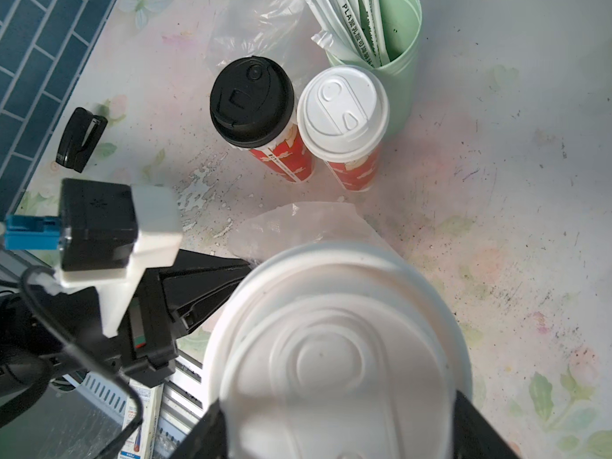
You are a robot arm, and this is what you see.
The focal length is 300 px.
Operator: The surface at (455, 201) or the surface at (249, 281), which one's closer?
[A] the surface at (455, 201)
[B] the surface at (249, 281)
Robot: B
Operator: Which is closer to the camera if you compare the surface at (257, 144) and the surface at (89, 21)?
[A] the surface at (89, 21)
[B] the surface at (257, 144)
Robot: B
Operator: depth check: the surface at (50, 119) vs the surface at (195, 279), which is farther
[A] the surface at (195, 279)
[B] the surface at (50, 119)
Robot: B
Operator: Report the depth value at the surface at (277, 452).
[A] 17.0 centimeters
[B] 36.4 centimeters
[C] 77.8 centimeters
[D] 8.0 centimeters
Robot: D
Operator: Estimate the real-world distance between the surface at (249, 281) and the surface at (455, 201).
[A] 76.9 centimeters
[B] 10.8 centimeters
[C] 20.7 centimeters
[D] 39.9 centimeters
Robot: D
Operator: If you stretched a string from the surface at (50, 119) straight to the surface at (195, 279), how long would it be?
[A] 107.8 centimeters
[B] 67.5 centimeters
Robot: B
Operator: Tell me how far it is between the surface at (257, 144) and the surface at (277, 452).
[A] 19.0 centimeters
[B] 56.7 centimeters
[C] 27.3 centimeters
[D] 39.4 centimeters
Robot: C
